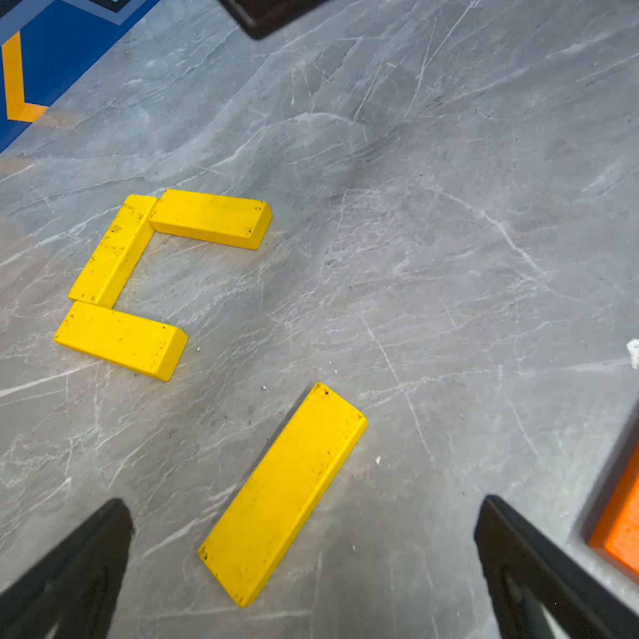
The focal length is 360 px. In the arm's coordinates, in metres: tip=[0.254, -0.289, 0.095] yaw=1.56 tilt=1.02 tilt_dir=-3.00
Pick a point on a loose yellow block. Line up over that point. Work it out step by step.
Loose yellow block: at (284, 492)
Where the gripper would land: (347, 524)
Gap right in the image ≈ -0.026 m
Gap up in the image ≈ 0.012 m
Image right, in the arm's axes = (cos(yaw), sin(yaw)) = (cos(1.56), sin(1.56)) = (0.011, 1.000)
Image up, in the arm's axes = (-sin(yaw), cos(yaw)) = (-1.000, 0.011)
Move = gap right × image right + gap up × image up = -0.026 × (0.011, 1.000) + 0.012 × (-1.000, 0.011) = (-0.012, -0.026) m
New position = tip + move = (0.254, -0.289) + (-0.012, -0.026) = (0.242, -0.315) m
Distance to move = √((-0.012)² + (-0.026)²) = 0.029 m
Lined up before moving (within 0.02 m)? 0.029 ≥ 0.02, so no
